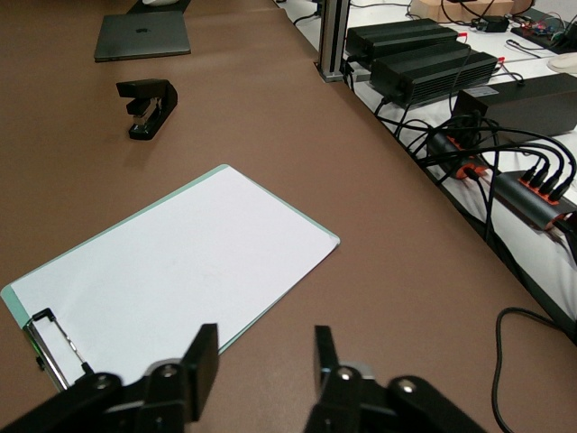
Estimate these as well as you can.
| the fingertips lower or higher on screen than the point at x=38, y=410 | higher |
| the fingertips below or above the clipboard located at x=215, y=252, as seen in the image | below |
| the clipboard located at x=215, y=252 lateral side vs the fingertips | left |
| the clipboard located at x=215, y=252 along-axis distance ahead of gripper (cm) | 24.4 |
